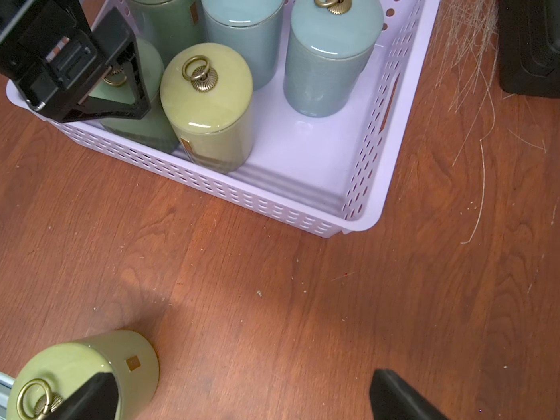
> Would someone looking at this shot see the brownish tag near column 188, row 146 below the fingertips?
No.
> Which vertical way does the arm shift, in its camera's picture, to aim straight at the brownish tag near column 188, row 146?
It has to go up to point at the brownish tag near column 188, row 146.
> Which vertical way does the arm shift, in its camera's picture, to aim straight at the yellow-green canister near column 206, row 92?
It has to go up to point at the yellow-green canister near column 206, row 92.
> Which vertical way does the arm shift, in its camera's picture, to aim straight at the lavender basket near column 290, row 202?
It has to go up to point at the lavender basket near column 290, row 202.
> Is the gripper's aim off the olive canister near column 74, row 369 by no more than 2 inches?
no
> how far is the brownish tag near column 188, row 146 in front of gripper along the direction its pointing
That'd be 7.6 inches.
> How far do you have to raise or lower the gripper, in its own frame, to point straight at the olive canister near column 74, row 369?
In the gripper's own frame, the vertical correction needed to align with the olive canister near column 74, row 369 is 2.7 inches down.
